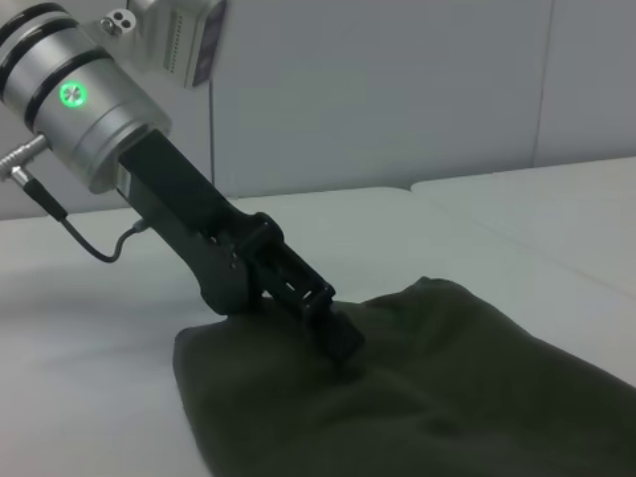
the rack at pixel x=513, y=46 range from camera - No rack in this image.
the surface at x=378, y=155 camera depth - 875 millimeters.
